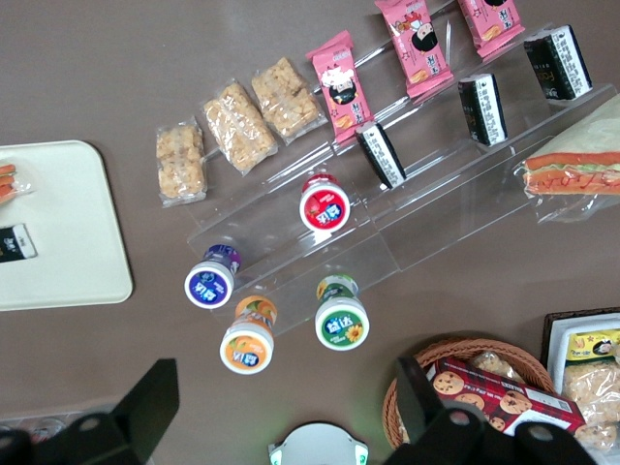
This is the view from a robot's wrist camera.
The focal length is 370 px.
how far is the cream tray located at (58,223) from the point at (531,343) in real life
A) 143.1 centimeters
B) 82.1 centimeters
B

Estimate the real-world distance between the point at (143,109) and the green gum located at (342,320).
A) 41.3 centimeters
B) 28.3 centimeters
A

Report the depth value at the cream tray located at (58,223).
A) 58.6 centimeters
B) 40.3 centimeters
C) 85.1 centimeters
D) 123.6 centimeters
A

distance from camera to the point at (531,343)?
A) 33.5 centimeters
B) 65.6 centimeters
C) 17.1 centimeters
B

